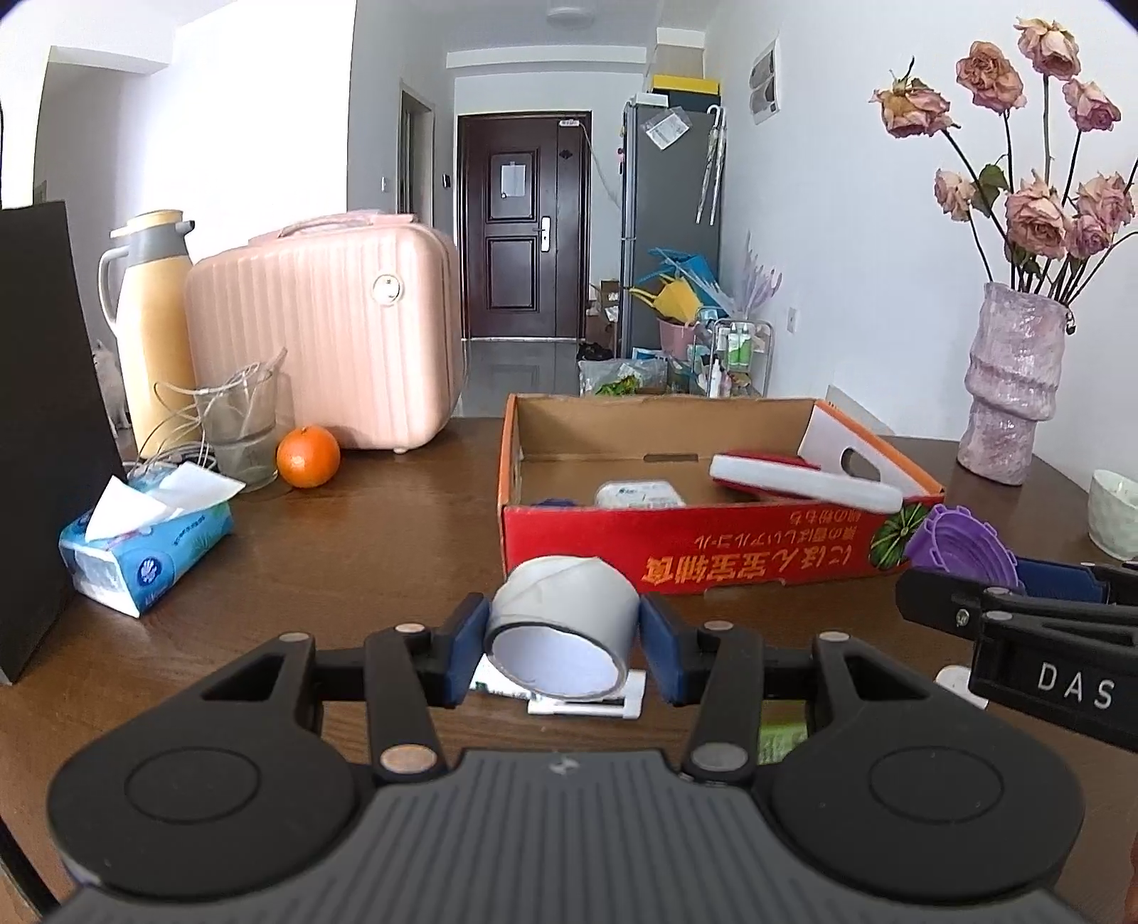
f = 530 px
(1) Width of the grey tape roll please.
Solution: ~1.5 inches.
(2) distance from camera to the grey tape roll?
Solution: ~5.2 inches.
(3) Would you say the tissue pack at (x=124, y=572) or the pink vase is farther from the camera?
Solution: The pink vase.
